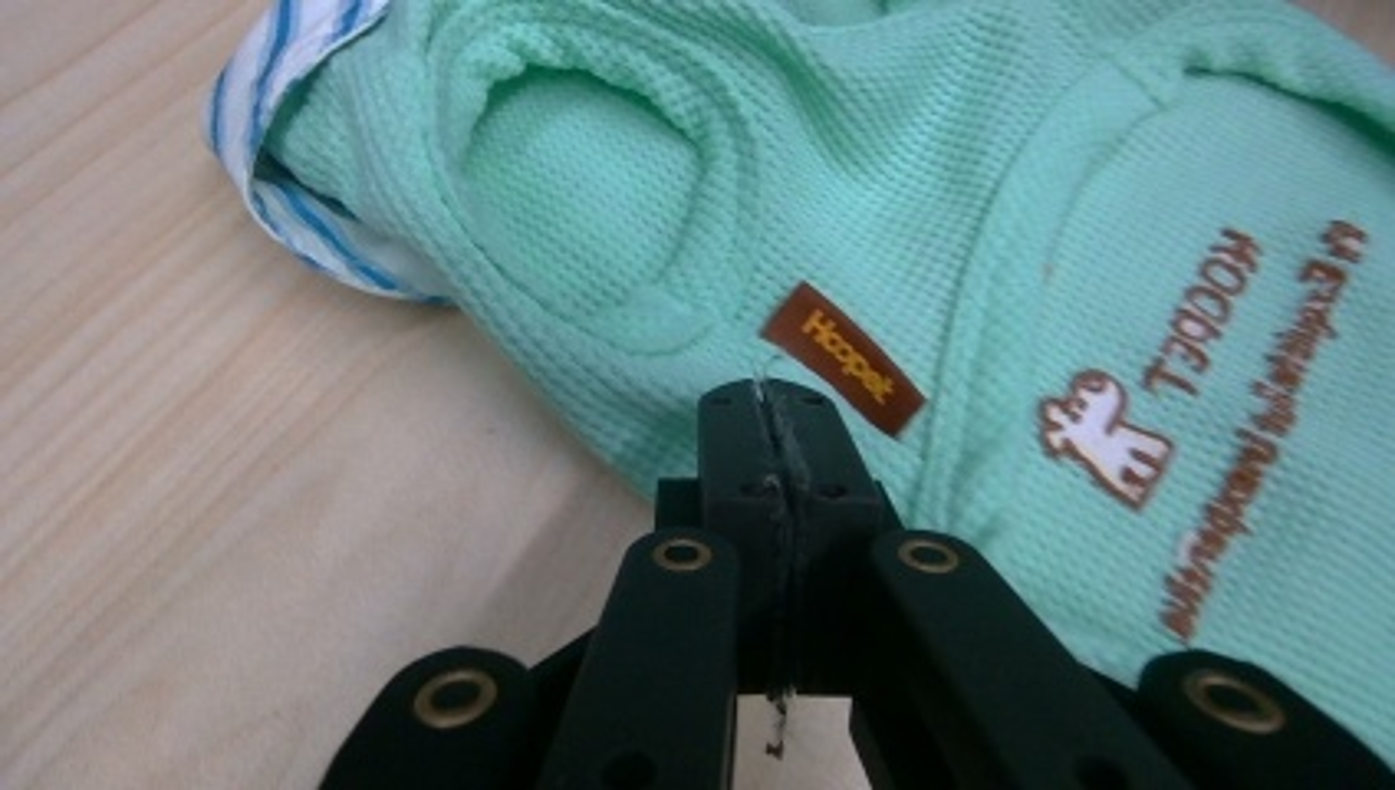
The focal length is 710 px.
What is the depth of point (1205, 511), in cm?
12.8
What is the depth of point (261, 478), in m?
0.125
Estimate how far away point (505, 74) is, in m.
0.124
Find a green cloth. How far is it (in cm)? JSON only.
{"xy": [1074, 182], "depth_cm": 14.1}
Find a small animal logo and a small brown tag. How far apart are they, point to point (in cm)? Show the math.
Small animal logo: pixel (1090, 436), depth ≈ 11.7 cm
Small brown tag: pixel (811, 327), depth ≈ 11.6 cm
Gap across the image ≈ 5.0 cm
Depth gap = 11.7 - 11.6 = 0.1 cm
Distance = √(gap across the image² + depth gap²) = √(5.0² + 0.1²) = 5.0 cm
